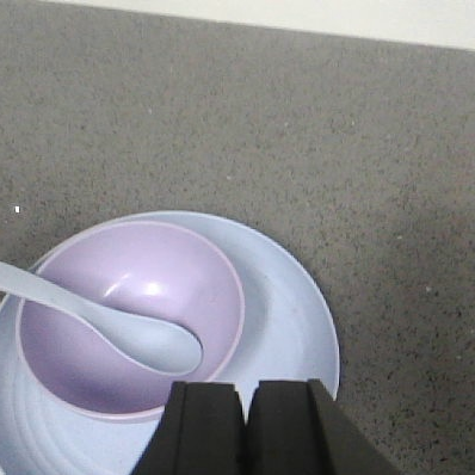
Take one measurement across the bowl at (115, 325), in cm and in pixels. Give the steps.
Real size ≈ 13.1 cm
Edge pixels: (37, 379), (222, 253)
Size in pixels = √((222 − 37)² + (379 − 253)²) = 224 px
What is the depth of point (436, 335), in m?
0.405
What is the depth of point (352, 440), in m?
0.087
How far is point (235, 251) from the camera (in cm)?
41.5
